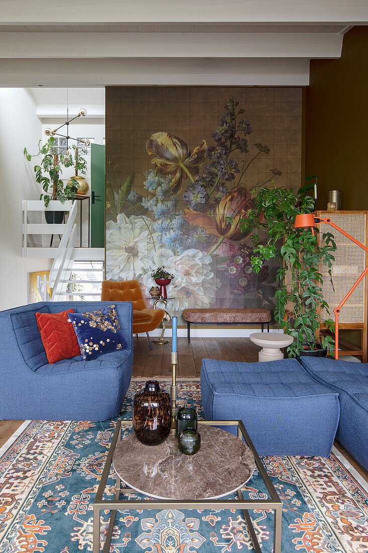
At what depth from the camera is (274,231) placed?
399 cm

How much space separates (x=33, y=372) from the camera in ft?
8.75

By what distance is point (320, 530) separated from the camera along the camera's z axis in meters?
1.72

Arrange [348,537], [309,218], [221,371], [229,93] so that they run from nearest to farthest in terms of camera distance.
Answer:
[348,537], [221,371], [309,218], [229,93]

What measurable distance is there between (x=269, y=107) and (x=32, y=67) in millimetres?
3520

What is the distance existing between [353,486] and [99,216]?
6958 mm

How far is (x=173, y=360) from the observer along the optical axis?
1770 mm

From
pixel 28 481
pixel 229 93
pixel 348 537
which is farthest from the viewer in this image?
pixel 229 93

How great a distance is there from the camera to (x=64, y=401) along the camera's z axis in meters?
2.67

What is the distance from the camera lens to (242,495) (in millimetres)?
1854

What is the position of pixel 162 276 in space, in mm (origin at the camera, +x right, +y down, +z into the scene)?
(-310, -4, 5652)

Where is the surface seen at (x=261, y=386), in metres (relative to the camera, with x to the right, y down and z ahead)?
(0.48, 0.68, 2.42)

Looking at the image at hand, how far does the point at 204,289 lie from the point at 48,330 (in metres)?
3.29

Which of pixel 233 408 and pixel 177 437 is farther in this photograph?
pixel 233 408

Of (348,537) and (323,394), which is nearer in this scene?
(348,537)

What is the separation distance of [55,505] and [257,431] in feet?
3.68

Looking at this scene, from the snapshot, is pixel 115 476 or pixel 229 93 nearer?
pixel 115 476

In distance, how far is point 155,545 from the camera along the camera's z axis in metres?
1.63

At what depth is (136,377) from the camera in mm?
3803

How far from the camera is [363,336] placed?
4.03m

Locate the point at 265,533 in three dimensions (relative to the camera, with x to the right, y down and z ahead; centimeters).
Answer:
(35, 111, 171)

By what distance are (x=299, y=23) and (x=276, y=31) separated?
2.09ft

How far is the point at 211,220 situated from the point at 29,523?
4.73m
